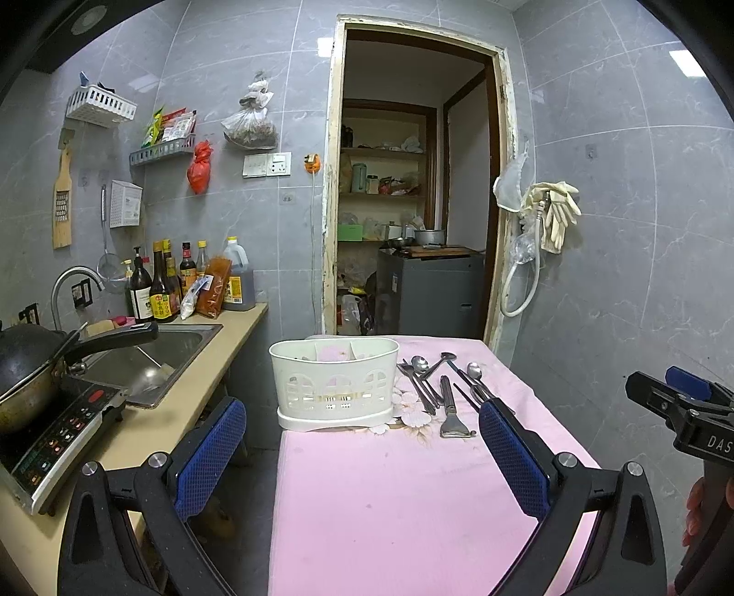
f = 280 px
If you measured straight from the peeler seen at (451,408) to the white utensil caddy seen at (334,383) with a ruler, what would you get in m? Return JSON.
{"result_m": 0.217}

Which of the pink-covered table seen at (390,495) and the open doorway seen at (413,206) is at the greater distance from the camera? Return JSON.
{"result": "open doorway"}

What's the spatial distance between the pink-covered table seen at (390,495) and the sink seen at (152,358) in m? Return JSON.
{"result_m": 0.763}

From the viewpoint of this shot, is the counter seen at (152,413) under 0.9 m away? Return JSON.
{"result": true}

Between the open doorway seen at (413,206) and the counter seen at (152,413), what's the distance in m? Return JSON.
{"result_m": 2.281}

